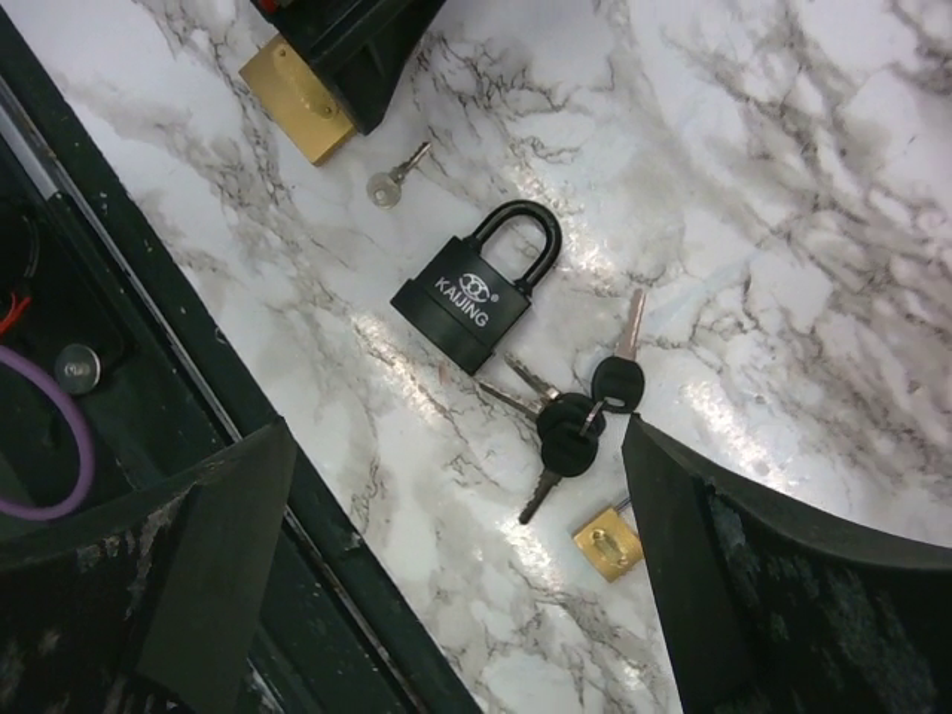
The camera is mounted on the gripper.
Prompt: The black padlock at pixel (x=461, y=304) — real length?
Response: 3.5 in.

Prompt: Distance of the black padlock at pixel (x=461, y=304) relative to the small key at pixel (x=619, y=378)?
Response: 3.4 in.

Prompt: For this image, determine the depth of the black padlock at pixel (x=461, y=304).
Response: 11.2 in.

